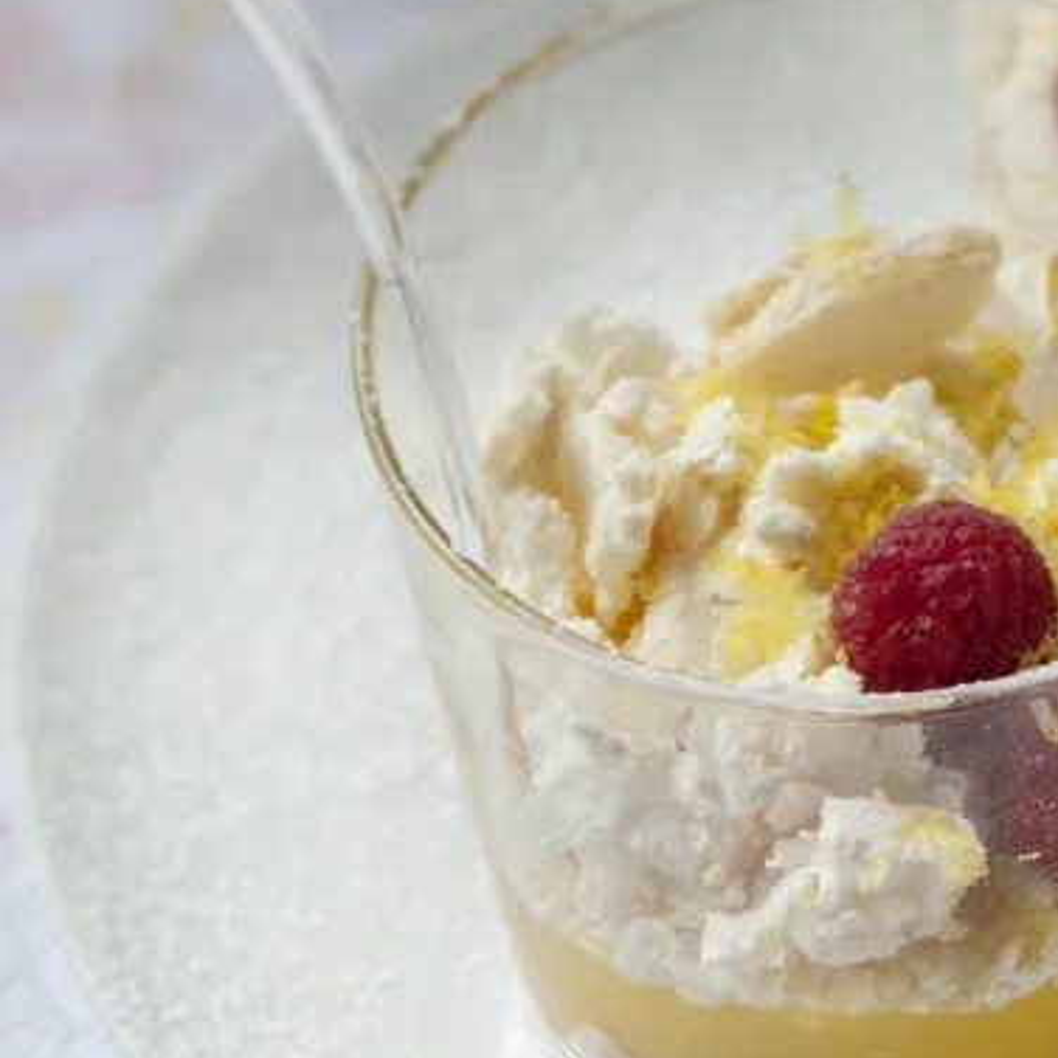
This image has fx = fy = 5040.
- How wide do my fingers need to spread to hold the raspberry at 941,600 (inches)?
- Close to 0.7 inches.
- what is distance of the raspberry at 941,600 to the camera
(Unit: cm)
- The camera is 38.7 centimetres from the raspberry at 941,600.
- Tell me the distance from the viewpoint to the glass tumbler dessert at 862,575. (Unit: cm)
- Estimated at 39.1 centimetres.
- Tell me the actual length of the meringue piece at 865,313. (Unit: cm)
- Looks like 2.5 centimetres.
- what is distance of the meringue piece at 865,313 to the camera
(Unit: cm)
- Maybe 41.7 centimetres.
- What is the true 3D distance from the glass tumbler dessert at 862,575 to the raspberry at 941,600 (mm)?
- That's roughly 7 millimetres.
